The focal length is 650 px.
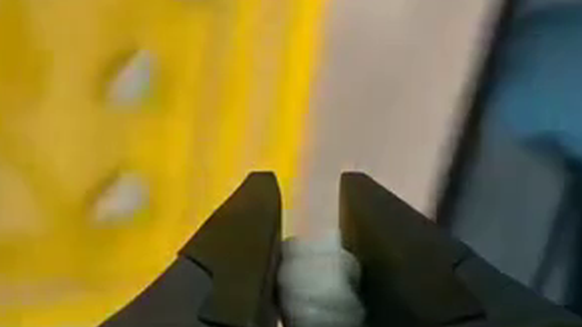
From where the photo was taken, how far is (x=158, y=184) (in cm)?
23.9

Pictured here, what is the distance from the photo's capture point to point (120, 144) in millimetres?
228

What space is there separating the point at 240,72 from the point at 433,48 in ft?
0.41

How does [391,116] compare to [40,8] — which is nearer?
[40,8]

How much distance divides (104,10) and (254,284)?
0.548 feet

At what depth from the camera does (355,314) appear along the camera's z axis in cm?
8.8

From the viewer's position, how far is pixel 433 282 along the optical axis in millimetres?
71

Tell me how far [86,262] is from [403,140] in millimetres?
157

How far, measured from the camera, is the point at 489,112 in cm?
34.9

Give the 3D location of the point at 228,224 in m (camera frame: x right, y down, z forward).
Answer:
(-0.008, 0.008, 0.085)

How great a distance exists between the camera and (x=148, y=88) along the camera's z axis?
0.748 ft

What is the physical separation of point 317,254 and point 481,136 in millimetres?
276

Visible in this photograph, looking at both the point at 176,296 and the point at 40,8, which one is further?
the point at 40,8

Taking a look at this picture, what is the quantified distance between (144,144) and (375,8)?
0.12 m

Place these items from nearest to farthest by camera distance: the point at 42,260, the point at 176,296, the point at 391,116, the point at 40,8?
the point at 176,296 < the point at 40,8 < the point at 42,260 < the point at 391,116

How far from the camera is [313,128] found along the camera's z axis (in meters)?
0.28

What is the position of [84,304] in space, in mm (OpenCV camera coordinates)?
(-74, 50, 232)

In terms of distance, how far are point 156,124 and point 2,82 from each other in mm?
56

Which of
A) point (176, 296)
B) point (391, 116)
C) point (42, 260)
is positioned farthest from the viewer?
point (391, 116)

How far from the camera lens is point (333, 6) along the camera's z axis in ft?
0.88

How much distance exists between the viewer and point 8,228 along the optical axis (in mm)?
212

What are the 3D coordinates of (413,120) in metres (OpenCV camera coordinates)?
(0.058, -0.021, 0.313)
